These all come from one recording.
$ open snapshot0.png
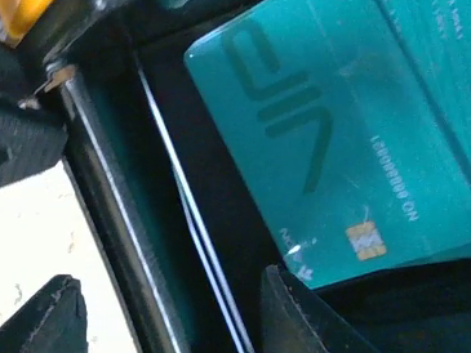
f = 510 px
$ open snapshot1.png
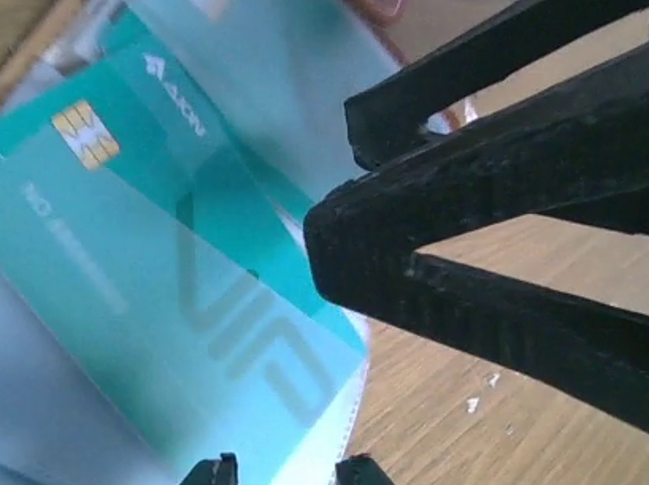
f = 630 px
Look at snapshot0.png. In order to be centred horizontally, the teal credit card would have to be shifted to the left.
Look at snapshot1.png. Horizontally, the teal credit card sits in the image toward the left.
